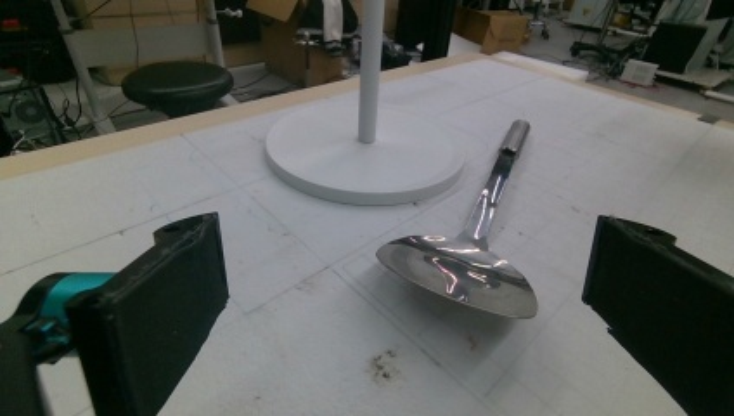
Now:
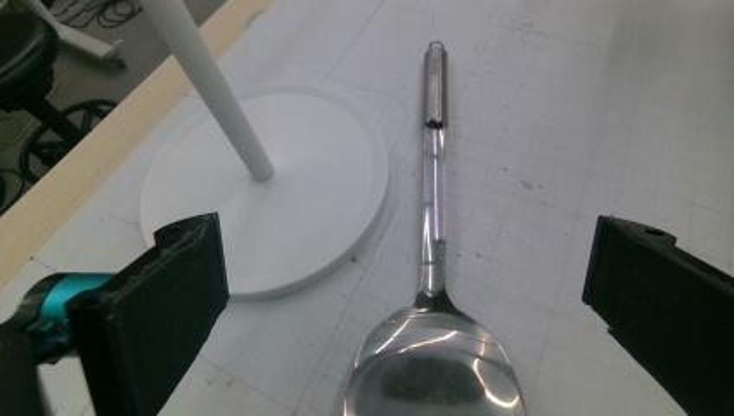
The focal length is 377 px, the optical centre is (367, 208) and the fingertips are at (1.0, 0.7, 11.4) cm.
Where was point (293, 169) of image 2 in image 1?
[389, 144]
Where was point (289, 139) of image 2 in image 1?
[392, 131]
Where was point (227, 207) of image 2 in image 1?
[330, 149]
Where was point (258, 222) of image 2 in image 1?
[350, 161]
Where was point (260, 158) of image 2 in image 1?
[371, 129]
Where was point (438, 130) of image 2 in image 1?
[510, 157]
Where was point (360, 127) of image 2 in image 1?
[448, 141]
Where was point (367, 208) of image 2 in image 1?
[436, 177]
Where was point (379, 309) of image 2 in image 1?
[425, 234]
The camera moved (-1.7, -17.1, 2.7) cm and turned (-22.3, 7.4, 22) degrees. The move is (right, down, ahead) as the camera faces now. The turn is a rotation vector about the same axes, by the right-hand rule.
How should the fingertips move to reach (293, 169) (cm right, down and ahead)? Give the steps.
Same point in image 1: (389, 144)
Lens distortion: small
With the camera's turn undone = (389, 144) rotated by (22.3, -7.4, -22) degrees = (279, -18)
Shift in y = -18 - 169 = -187 px
Pixels from centre = -18 - 208 = -226 px
Depth = (focal length * move down - pixels from centre * move ahead) / shift = (377 * (-17.1) - (-226) * 2.7) / (-187) = (-6446.7 - (-610.2)) / (-187) = -5836.5 / (-187) = 31.2 cm
Right of the camera = (x - centre x) * depth / focal length = (293 - 367) * 31.2 / 377 = -6.1 cm
Down from the camera = (y - centre y) * depth / focal length = (169 - 208) * 31.2 / 377 = -3.2 cm
From the fingertips = (right, down, depth) - fingertips = (-6.1, -3.2, 31.2) - (1.0, 0.7, 11.4) = (-7.1, -3.9, 19.8) cm
Between the fingers? no
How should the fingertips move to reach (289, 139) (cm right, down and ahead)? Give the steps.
Same point in image 1: (392, 131)
Lens distortion: small
With the camera's turn undone = (392, 131) rotated by (22.3, -7.4, -22) degrees = (276, -36)
Shift in y = -36 - 139 = -175 px
Pixels from centre = -36 - 208 = -244 px
Depth = (focal length * move down - pixels from centre * move ahead) / shift = (377 * (-17.1) - (-244) * 2.7) / (-175) = (-6446.7 - (-658.8)) / (-175) = -5787.9 / (-175) = 33.1 cm
Right of the camera = (x - centre x) * depth / focal length = (289 - 367) * 33.1 / 377 = -6.8 cm
Down from the camera = (y - centre y) * depth / focal length = (139 - 208) * 33.1 / 377 = -6.1 cm
From the fingertips = (right, down, depth) - fingertips = (-6.8, -6.1, 33.1) - (1.0, 0.7, 11.4) = (-7.8, -6.8, 21.7) cm
Between the fingers? no
